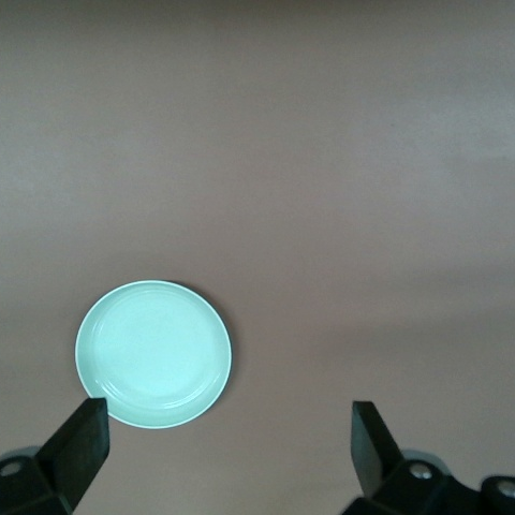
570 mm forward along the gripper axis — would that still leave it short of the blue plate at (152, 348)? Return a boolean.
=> False
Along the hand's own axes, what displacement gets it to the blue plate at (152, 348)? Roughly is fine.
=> Left by 13 cm, down by 10 cm and forward by 38 cm
